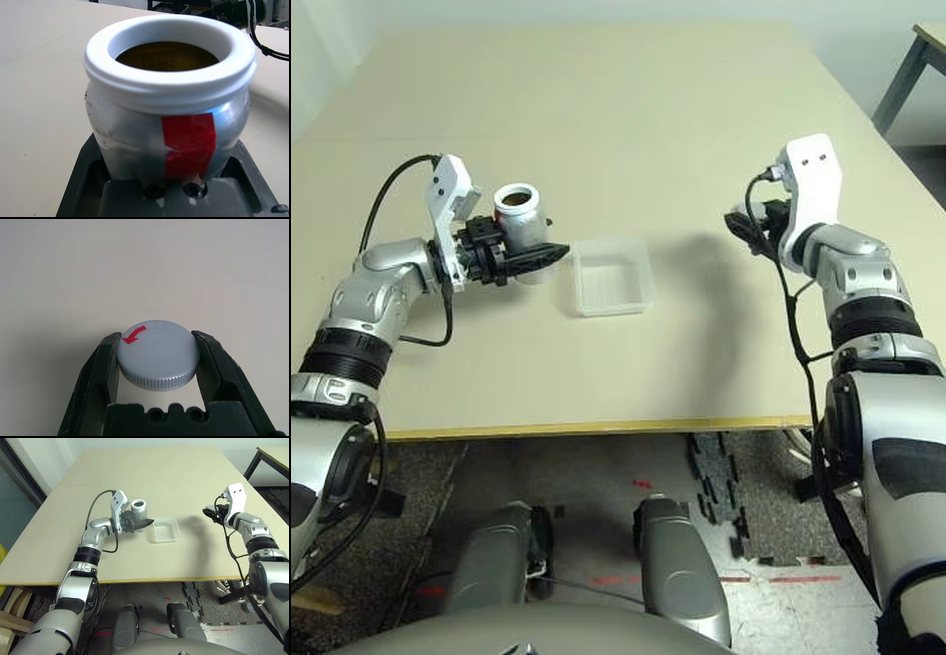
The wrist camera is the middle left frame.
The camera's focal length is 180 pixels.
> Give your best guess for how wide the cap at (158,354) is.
To fit around the cap at (158,354), the fingers should spread 47 mm.
